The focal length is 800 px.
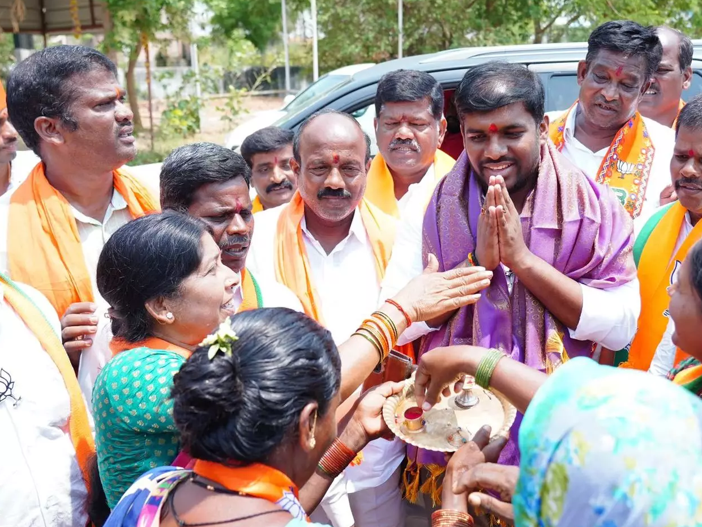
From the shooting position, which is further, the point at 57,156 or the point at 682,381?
the point at 57,156

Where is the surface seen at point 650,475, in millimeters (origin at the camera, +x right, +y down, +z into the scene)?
(459, 324, 1182)

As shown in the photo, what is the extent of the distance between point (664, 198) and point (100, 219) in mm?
2579

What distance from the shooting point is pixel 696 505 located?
119cm

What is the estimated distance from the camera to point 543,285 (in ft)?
8.08

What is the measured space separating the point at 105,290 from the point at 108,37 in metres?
10.8

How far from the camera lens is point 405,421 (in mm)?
2388

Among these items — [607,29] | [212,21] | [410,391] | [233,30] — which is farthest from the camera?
[233,30]

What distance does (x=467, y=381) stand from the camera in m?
2.52

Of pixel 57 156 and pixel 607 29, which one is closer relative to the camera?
pixel 57 156

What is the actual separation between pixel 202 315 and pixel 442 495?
33.7 inches

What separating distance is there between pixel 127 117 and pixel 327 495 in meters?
1.68

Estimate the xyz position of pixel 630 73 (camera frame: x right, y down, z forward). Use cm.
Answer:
(141, -96, 397)

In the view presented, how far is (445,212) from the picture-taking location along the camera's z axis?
2727 mm

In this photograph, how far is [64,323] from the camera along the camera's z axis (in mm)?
2814

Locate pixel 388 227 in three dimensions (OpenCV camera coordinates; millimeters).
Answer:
(162, -152, 3403)

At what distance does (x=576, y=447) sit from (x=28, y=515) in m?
1.75

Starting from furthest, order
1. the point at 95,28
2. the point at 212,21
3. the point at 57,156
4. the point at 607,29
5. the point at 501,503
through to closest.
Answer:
the point at 212,21, the point at 95,28, the point at 607,29, the point at 57,156, the point at 501,503

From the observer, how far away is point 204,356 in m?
1.76

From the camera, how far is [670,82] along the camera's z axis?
15.7ft

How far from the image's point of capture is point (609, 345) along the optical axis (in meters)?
2.58

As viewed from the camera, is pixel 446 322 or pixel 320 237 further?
pixel 320 237

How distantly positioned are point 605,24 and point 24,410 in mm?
3314
